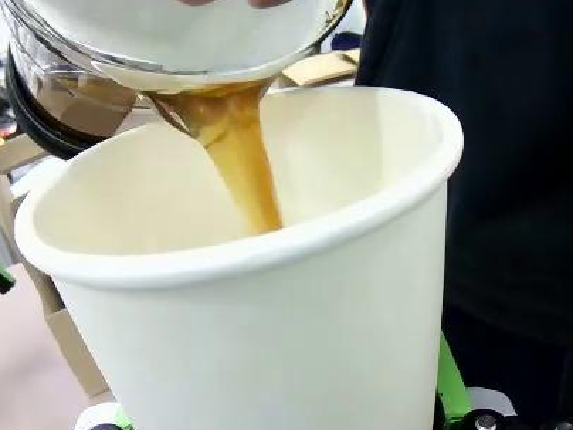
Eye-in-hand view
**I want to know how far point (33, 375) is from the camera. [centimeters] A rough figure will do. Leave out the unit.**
47

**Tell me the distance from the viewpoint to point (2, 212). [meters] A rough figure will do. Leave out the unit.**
0.40

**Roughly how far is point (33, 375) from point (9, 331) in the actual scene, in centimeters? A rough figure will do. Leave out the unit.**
12

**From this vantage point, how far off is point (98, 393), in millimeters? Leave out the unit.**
430

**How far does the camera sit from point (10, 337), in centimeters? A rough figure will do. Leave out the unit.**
54

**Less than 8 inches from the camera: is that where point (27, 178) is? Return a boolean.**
false

